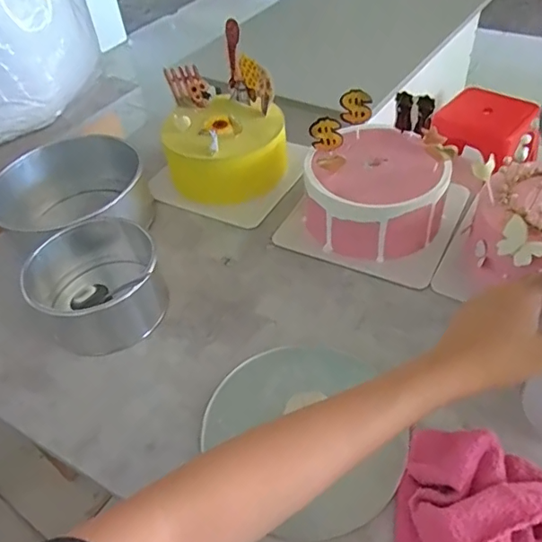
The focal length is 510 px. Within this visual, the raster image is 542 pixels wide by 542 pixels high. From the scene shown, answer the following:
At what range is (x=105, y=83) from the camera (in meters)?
1.10

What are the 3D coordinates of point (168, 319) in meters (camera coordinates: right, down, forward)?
(-0.120, 0.056, 0.594)

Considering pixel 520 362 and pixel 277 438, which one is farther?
pixel 520 362

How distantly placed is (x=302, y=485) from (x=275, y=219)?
444 mm

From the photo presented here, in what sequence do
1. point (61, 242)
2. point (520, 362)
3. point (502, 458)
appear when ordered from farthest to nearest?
point (61, 242), point (502, 458), point (520, 362)

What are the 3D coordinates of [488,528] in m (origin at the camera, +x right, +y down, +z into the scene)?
(0.161, 0.191, 0.375)

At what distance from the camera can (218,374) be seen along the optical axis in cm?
53.7

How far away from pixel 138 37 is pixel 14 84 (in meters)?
1.95

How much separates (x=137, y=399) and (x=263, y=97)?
0.45 m

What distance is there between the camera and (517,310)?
0.35 metres

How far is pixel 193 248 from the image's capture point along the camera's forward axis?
0.67 meters

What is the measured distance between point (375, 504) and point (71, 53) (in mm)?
908

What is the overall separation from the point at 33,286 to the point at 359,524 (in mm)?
434

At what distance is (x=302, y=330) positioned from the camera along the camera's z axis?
569 millimetres

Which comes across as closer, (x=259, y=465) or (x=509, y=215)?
(x=259, y=465)

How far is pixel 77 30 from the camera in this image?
3.051 feet

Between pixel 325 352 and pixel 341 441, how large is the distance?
231 mm

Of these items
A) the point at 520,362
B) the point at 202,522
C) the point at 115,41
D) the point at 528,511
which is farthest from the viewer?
the point at 115,41

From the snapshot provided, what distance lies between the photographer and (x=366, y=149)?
0.65 meters

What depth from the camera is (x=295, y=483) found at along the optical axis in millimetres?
305

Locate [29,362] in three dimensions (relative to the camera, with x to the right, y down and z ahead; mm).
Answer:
(-269, 102, 564)

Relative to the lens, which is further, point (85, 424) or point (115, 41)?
point (115, 41)

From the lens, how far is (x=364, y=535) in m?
0.42
